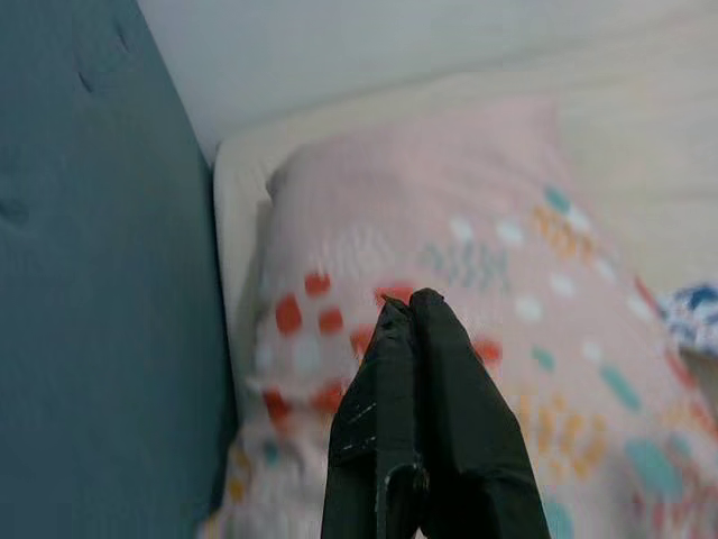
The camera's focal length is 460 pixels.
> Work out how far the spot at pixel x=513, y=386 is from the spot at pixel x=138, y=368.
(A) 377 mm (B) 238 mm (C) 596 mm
B
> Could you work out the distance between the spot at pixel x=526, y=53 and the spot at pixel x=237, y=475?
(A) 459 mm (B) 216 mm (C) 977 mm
C
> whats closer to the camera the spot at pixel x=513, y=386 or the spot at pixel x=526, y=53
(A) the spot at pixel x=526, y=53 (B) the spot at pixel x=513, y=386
B
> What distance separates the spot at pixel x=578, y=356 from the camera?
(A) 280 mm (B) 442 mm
A
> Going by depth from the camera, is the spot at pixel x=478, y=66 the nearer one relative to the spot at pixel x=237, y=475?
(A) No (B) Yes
A
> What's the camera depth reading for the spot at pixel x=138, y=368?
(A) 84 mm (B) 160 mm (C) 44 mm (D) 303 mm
D
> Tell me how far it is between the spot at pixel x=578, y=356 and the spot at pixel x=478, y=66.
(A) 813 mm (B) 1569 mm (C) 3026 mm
A
